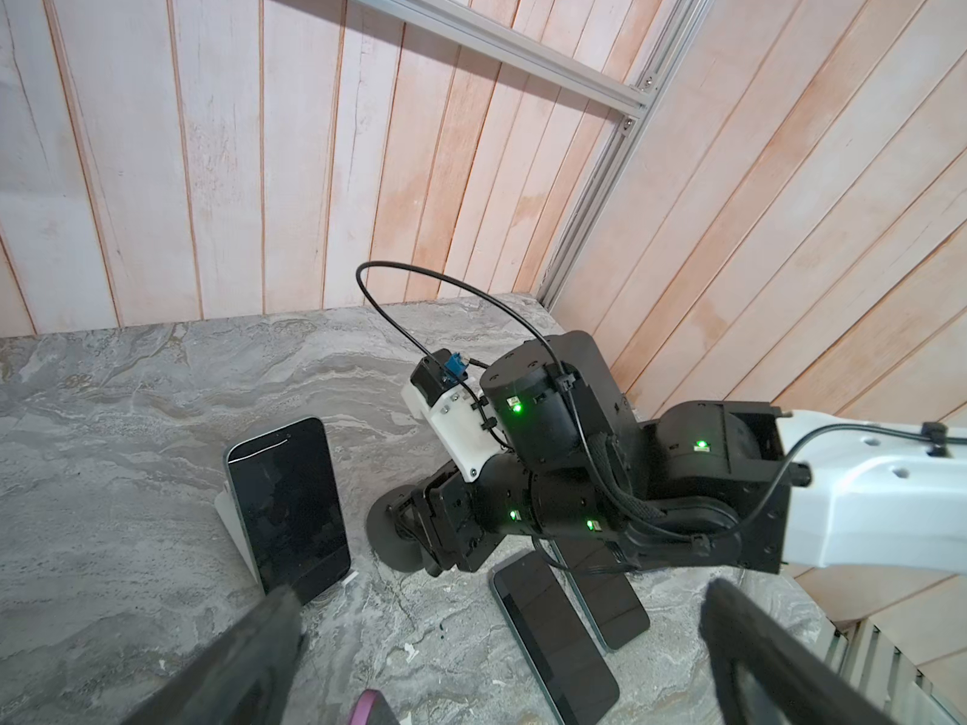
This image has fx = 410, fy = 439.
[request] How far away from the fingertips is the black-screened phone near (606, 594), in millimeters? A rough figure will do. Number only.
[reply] 423
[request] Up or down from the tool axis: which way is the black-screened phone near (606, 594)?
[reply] down
